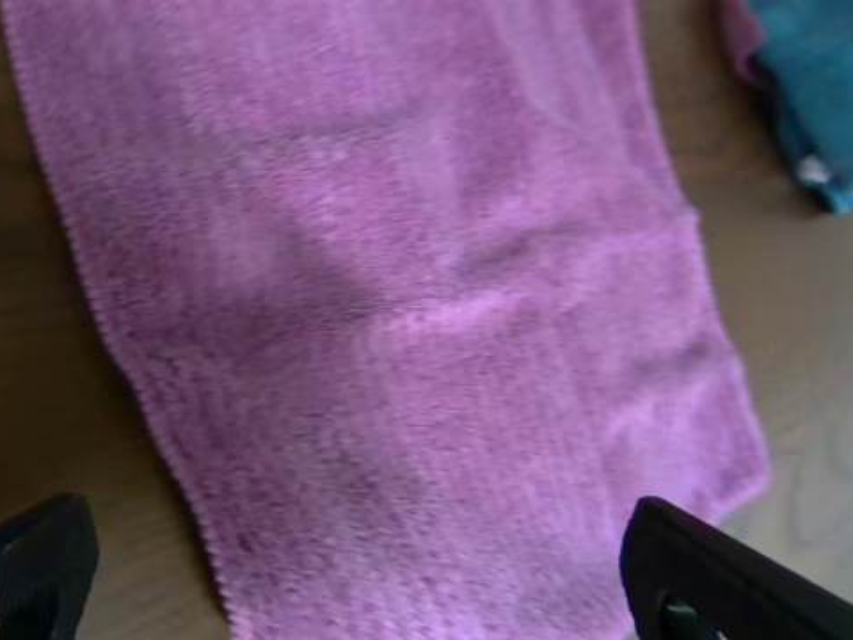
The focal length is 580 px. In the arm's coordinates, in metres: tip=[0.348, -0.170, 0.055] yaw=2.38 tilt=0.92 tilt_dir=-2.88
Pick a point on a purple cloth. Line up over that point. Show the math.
Purple cloth: pixel (379, 216)
Spot straight below the gripper: (206, 511)
Error right in the picture ≈ 0.051 m
Error up in the picture ≈ 0.096 m
Picture right, in the arm's axes = (cos(yaw), sin(yaw)) = (cos(2.38), sin(2.38)) = (-0.724, 0.690)
Picture up, in the arm's axes = (-sin(yaw), cos(yaw)) = (-0.690, -0.724)
Move = error right × picture right + error up × picture up = 0.051 × (-0.724, 0.690) + 0.096 × (-0.690, -0.724) = (-0.103, -0.034) m
Target = tip + move = (0.348, -0.170) + (-0.103, -0.034) = (0.245, -0.204) m
Length of the move = √((-0.103)² + (-0.034)²) = 0.108 m
Lined up before the move (within 0.02 m)? 0.108 ≥ 0.02, so no
